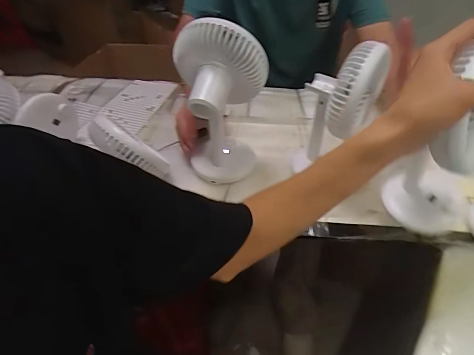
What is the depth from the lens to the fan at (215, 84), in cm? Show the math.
Opposite edges: (210, 17), (237, 181)
Physical size parallel to the image plane ~ 25.4 cm
Size in pixels = sqrt((237 - 210)**2 + (181 - 17)**2) = 166 px
Focal length ~ 330 px
Distance from the camera = focal length * physical size / size in pixels = 330 * 25.4 / 166 = 50.5 cm
